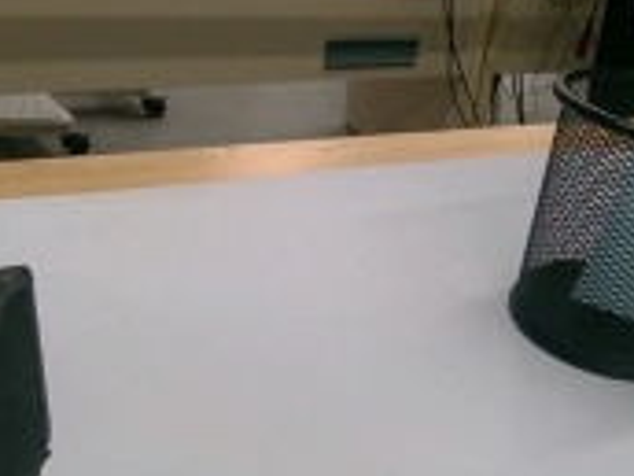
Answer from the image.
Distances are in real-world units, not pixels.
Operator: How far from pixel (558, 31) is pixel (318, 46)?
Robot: The distance is about 533mm.
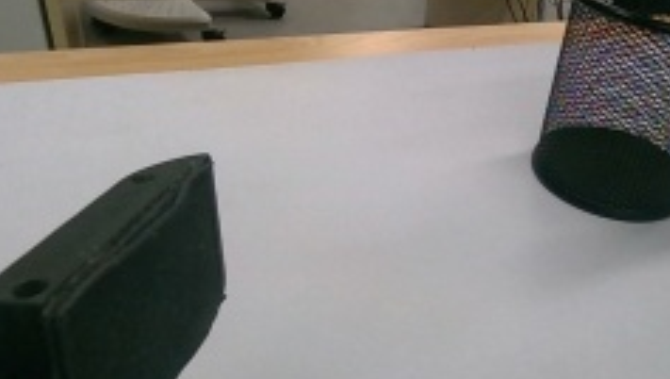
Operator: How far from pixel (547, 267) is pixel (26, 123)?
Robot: The distance is about 264mm.
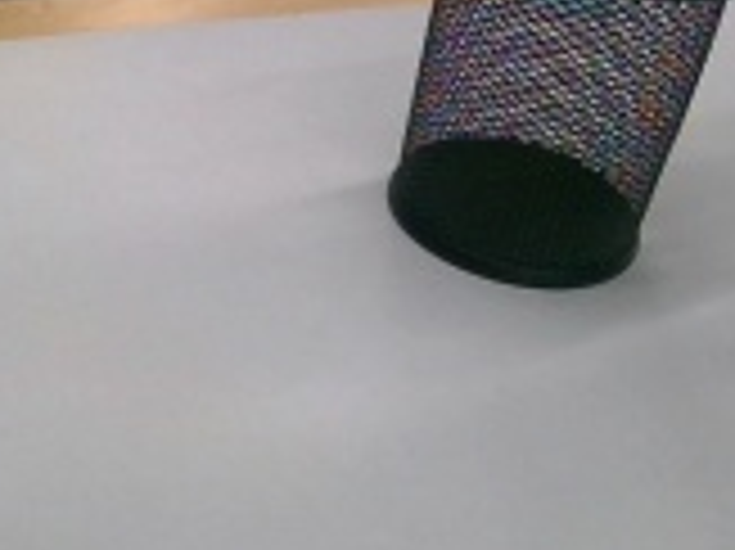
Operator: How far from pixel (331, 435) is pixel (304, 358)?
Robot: The distance is about 28mm.
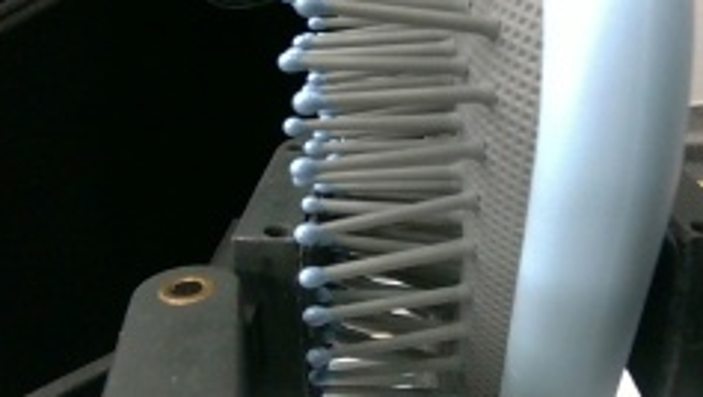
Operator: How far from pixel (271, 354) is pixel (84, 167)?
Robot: The distance is about 1263mm.
